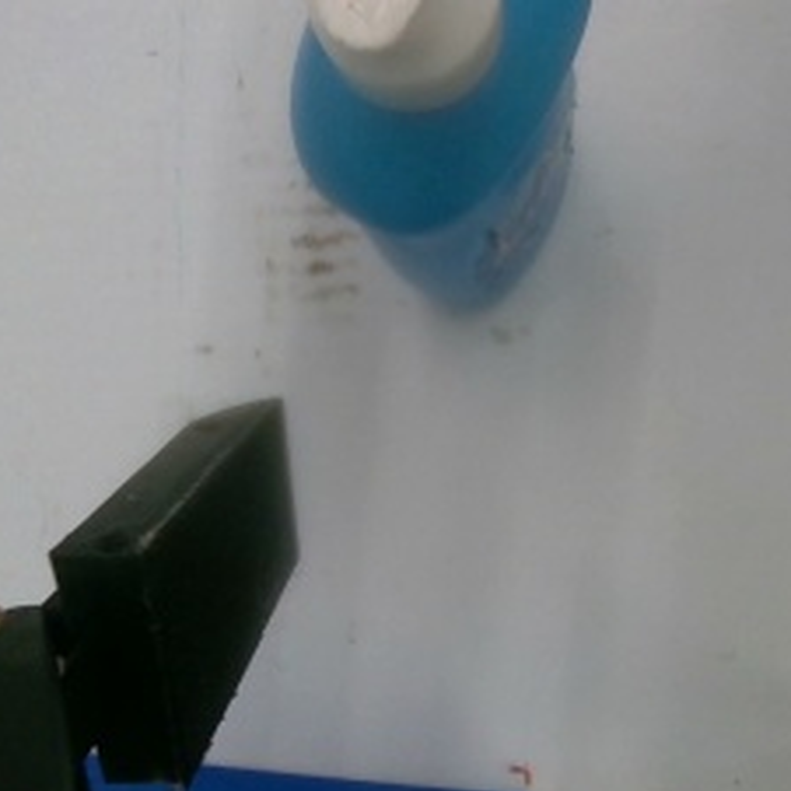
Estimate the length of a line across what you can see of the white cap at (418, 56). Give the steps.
Physical size ~ 2.8 cm
Edge pixels: (330, 56), (491, 56)
Size in pixels = 491 - 330 = 161 px
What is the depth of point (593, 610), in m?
0.319
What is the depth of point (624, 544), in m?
0.317
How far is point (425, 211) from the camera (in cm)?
15.8
